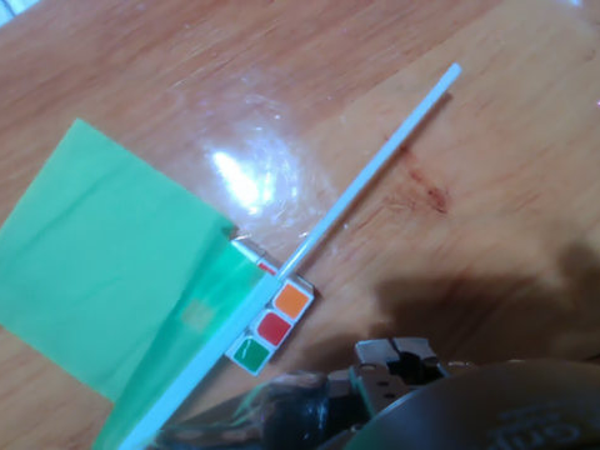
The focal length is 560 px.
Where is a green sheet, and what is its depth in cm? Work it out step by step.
Position in the image: (109, 239)
Opposite edges: (55, 361), (176, 184)
Size in the image = √((176 - 55)² + (361 - 184)²) = 214 px
True size ≈ 13.8 cm
Depth = focal length · true size / size in the image = 560 · 13.8 / 214 = 36.1 cm
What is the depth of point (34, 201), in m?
0.364
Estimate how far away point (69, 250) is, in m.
0.364
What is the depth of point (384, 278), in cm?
36.2
